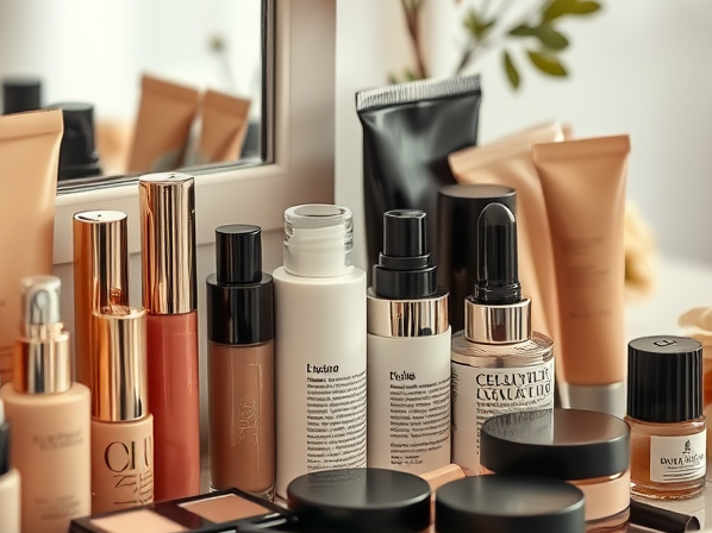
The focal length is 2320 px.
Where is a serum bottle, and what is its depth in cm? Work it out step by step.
Pixel: (318, 346)
Edge pixels: (318, 470), (320, 205)
Apparent span = sqrt((320 - 318)^2 + (470 - 205)^2) = 265 px
True span ≈ 10.3 cm
Distance = focal length * true span / apparent span = 2320 * 10.3 / 265 = 90.2 cm
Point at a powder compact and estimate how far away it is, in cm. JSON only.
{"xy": [176, 524], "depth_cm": 84.9}
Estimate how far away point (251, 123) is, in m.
1.00
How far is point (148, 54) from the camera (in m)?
1.14
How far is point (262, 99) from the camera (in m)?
1.00
